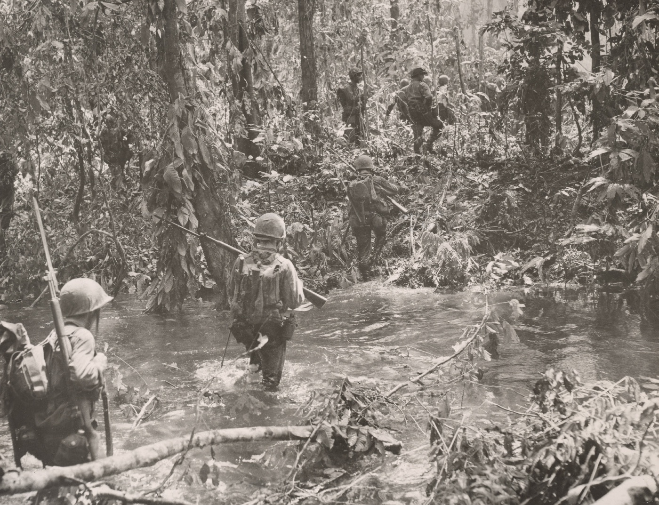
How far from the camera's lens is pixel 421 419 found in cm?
558

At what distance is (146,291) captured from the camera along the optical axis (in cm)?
1016

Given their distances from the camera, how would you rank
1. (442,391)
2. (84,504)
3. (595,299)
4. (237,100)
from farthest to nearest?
(237,100), (595,299), (442,391), (84,504)

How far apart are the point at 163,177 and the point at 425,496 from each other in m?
5.90

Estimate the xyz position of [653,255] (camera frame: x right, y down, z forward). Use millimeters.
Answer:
(3622, 32, 7285)

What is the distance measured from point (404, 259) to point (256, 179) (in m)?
3.83

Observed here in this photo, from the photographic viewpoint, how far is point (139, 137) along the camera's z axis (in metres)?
10.1

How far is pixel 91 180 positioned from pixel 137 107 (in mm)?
1340

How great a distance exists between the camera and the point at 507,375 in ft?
21.3

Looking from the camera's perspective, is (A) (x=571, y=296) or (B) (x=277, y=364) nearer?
(B) (x=277, y=364)

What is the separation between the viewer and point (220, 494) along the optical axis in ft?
14.1

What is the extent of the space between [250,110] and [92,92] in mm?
4519

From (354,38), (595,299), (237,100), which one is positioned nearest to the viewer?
(595,299)

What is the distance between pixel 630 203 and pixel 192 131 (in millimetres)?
5978

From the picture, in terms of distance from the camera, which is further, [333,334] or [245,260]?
[333,334]

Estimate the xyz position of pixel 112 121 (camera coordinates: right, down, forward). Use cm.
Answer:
(-343, -206, 1028)

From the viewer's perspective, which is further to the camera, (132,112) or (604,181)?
(132,112)

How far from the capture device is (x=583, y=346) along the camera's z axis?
731cm

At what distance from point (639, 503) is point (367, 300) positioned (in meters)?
7.50

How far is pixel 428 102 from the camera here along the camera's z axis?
13898 mm

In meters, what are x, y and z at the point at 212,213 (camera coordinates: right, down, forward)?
(-1.69, -0.56, 9.41)

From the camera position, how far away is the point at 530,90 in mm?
12094

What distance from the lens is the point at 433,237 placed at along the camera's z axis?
10.9 meters
